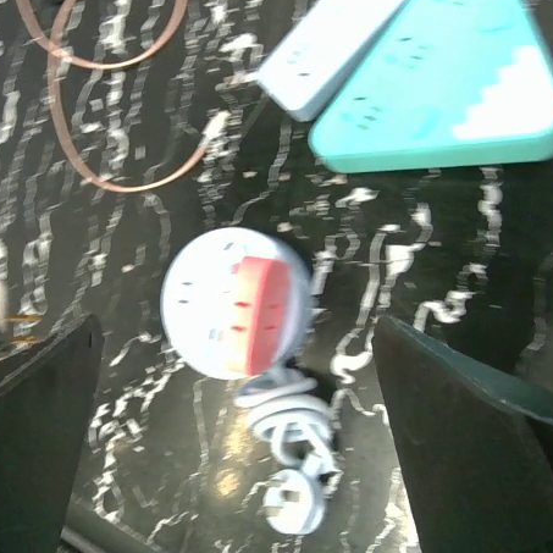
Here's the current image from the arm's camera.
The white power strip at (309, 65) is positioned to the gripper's right.
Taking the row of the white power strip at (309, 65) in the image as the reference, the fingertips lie below it.
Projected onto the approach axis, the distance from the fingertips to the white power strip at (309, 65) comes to 0.22 m.
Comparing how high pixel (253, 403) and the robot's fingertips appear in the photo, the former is lower.
